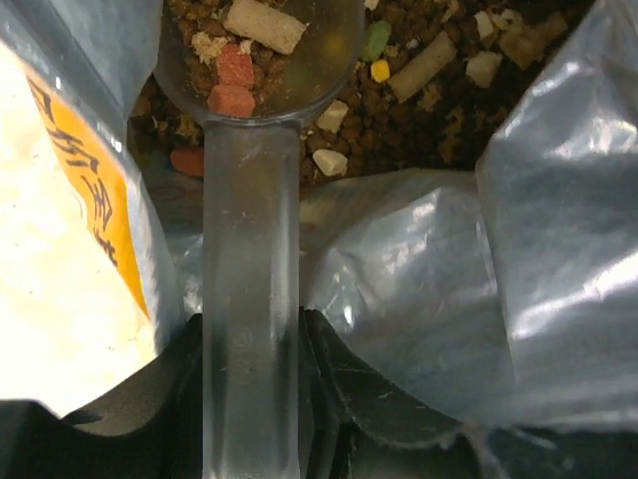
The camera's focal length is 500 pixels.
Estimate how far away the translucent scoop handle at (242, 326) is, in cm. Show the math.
Physical size ≈ 2.3 cm
Opposite edges: (204, 326), (296, 327)
Apparent size = √((296 - 204)² + (327 - 326)²) = 92 px
Distance from the camera = focal length × physical size / apparent size = 500 × 2.3 / 92 = 12.5 cm
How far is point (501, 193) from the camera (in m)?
0.134
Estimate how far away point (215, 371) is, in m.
0.120
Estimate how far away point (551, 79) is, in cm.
13.5
